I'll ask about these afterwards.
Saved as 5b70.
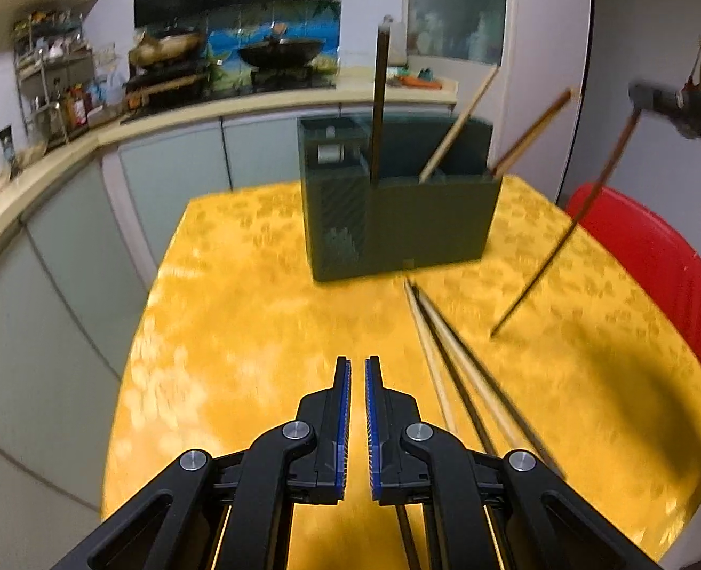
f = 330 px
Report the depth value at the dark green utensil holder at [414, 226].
32.8 cm
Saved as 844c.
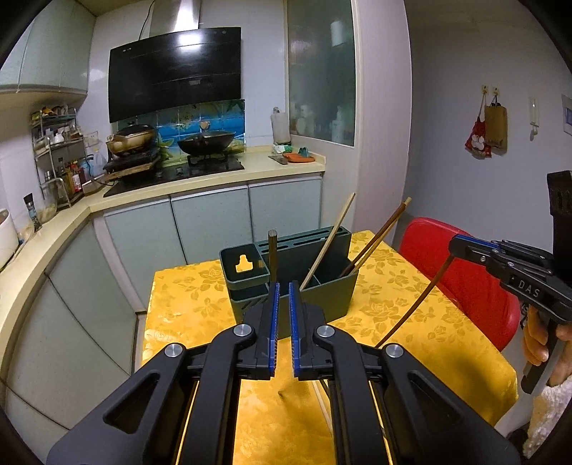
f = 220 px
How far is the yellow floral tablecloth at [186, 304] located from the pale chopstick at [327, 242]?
32.4 cm
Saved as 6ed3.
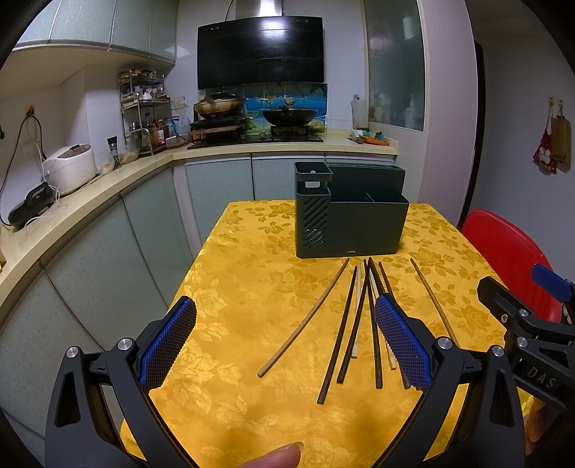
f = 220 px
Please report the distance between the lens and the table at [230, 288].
34.7 cm
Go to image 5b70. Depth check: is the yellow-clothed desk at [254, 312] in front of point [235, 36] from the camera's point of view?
yes
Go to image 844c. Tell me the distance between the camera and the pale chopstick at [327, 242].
33.6 cm
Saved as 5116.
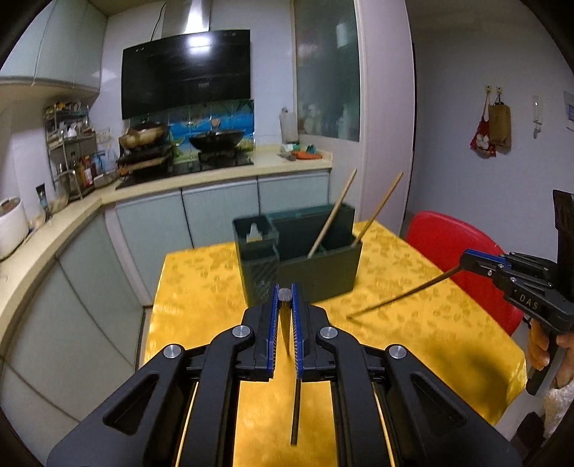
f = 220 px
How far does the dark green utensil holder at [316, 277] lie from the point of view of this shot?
36.3 cm
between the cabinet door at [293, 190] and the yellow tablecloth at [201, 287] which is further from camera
the cabinet door
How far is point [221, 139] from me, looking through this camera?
101.1 cm
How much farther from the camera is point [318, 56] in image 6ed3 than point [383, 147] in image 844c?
25.2 cm
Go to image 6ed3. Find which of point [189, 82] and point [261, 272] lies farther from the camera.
point [189, 82]
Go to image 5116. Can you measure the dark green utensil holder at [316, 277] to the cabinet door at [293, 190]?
79.3 cm
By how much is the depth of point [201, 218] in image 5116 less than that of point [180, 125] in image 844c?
16.5 cm
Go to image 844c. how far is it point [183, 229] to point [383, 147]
97.0 cm
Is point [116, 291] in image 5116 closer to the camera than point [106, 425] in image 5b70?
no
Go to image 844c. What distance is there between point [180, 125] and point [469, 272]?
173.3 cm
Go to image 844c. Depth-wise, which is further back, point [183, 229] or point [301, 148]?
point [301, 148]
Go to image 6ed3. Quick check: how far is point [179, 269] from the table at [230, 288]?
97.5 cm
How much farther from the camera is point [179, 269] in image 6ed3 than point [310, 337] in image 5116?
108.8 cm
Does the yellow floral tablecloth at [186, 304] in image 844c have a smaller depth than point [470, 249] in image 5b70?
no
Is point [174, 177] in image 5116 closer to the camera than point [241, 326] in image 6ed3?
no
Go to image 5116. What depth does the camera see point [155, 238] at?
96.7 cm
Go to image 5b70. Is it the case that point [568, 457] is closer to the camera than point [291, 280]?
yes
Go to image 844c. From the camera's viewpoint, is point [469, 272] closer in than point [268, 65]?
yes
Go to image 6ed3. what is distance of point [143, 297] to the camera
77.8 cm
